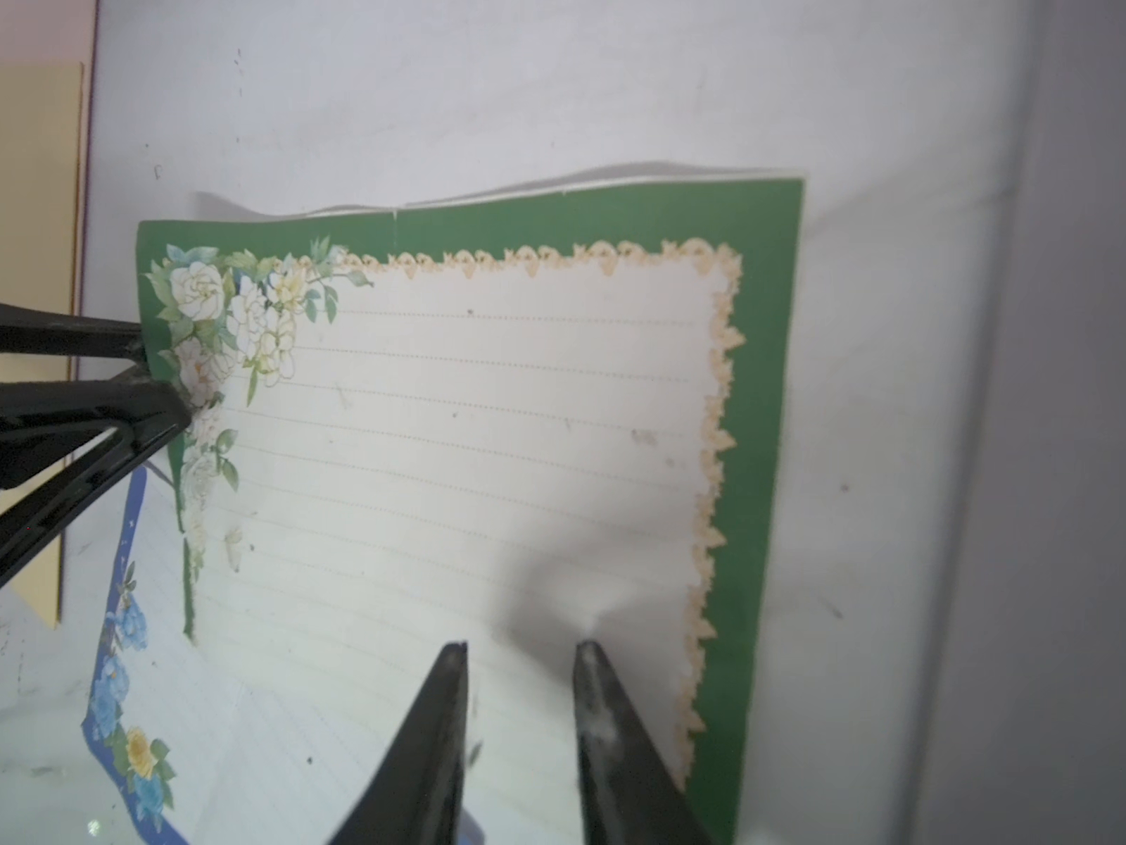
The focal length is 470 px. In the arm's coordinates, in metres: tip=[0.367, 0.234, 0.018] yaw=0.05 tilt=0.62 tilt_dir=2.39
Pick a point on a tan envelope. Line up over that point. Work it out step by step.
Tan envelope: pixel (18, 220)
Spot straight below the gripper: (537, 655)
Gap right in the image ≈ -0.240 m
Gap up in the image ≈ 0.119 m
Image right, in the arm's axes = (cos(yaw), sin(yaw)) = (cos(0.05), sin(0.05)) = (0.999, 0.050)
Image up, in the arm's axes = (-sin(yaw), cos(yaw)) = (-0.050, 0.999)
Move = gap right × image right + gap up × image up = -0.240 × (0.999, 0.050) + 0.119 × (-0.050, 0.999) = (-0.246, 0.107) m
New position = tip + move = (0.367, 0.234) + (-0.246, 0.107) = (0.121, 0.341) m
Distance to move = √((-0.246)² + 0.107²) = 0.268 m
Already lined up (within 0.02 m)? 0.268 ≥ 0.02, so no
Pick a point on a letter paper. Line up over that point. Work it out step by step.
Letter paper: pixel (478, 409)
Spot straight below the gripper: (537, 655)
Gap right in the image ≈ -0.014 m
Gap up in the image ≈ 0.049 m
Image right, in the arm's axes = (cos(yaw), sin(yaw)) = (cos(0.05), sin(0.05)) = (0.999, 0.050)
Image up, in the arm's axes = (-sin(yaw), cos(yaw)) = (-0.050, 0.999)
Move = gap right × image right + gap up × image up = -0.014 × (0.999, 0.050) + 0.049 × (-0.050, 0.999) = (-0.016, 0.048) m
New position = tip + move = (0.367, 0.234) + (-0.016, 0.048) = (0.351, 0.282) m
Distance to move = √((-0.016)² + 0.048²) = 0.051 m
Already lined up (within 0.02 m)? 0.051 ≥ 0.02, so no
